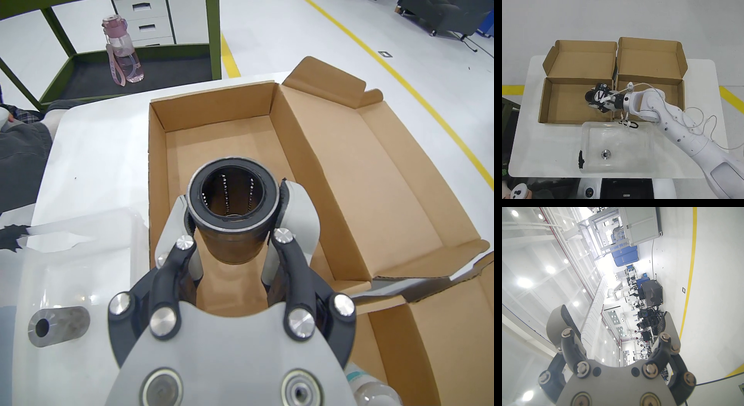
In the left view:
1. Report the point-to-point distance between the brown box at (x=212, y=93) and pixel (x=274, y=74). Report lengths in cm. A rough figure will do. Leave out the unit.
21
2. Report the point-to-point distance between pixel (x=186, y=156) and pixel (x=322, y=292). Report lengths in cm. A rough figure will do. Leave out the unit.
29
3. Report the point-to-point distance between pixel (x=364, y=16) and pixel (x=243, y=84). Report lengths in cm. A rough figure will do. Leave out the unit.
307
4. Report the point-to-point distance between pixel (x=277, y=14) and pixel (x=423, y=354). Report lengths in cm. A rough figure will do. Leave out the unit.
298
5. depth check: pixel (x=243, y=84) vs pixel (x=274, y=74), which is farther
pixel (x=274, y=74)
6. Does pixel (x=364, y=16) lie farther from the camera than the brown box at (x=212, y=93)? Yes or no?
yes
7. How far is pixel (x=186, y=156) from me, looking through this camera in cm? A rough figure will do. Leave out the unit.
32
